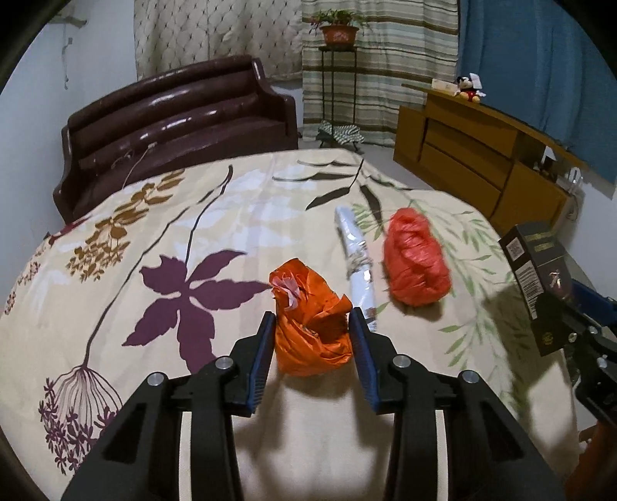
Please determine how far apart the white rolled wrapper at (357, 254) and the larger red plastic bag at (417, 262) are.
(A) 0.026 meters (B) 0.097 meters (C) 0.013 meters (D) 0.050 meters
(D)
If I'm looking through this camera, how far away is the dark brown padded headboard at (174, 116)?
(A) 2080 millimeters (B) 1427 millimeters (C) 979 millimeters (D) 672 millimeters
(B)
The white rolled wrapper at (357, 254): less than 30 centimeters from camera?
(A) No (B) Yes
(B)
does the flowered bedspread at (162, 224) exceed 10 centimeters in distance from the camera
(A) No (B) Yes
(B)
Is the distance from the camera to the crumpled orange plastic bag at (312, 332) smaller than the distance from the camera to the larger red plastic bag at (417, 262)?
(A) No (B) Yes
(B)
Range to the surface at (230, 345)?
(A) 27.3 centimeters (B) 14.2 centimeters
(B)
